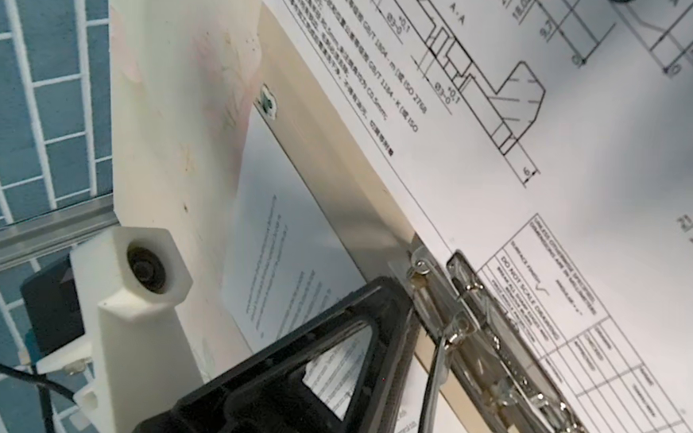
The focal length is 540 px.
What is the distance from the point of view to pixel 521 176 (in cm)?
13.9

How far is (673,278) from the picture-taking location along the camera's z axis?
0.110 meters

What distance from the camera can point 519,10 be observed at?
0.123 meters

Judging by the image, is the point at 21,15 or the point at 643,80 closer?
the point at 643,80

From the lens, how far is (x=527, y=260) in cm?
14.8

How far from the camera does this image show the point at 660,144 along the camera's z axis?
103 mm

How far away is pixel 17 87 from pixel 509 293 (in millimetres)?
480

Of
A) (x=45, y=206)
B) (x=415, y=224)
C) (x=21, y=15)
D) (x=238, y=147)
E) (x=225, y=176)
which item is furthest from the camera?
(x=45, y=206)

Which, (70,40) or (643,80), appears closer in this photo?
(643,80)

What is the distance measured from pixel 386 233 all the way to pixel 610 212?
10.1cm

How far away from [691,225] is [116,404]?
182mm

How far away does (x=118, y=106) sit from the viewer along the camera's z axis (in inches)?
19.56

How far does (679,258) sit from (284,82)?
0.173 m

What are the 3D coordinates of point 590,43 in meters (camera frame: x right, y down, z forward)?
(0.054, -0.036, 0.110)

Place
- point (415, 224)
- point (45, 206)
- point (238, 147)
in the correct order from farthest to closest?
point (45, 206)
point (238, 147)
point (415, 224)

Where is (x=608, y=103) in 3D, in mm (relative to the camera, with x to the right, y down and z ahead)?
(59, -24, 110)

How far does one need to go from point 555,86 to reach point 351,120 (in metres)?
0.092

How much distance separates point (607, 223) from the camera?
121 millimetres

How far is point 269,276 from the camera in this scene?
337 mm

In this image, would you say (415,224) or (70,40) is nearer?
(415,224)

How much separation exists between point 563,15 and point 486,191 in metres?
0.054

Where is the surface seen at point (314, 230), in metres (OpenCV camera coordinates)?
(-0.012, 0.007, 0.262)

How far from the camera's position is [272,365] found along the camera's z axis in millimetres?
189
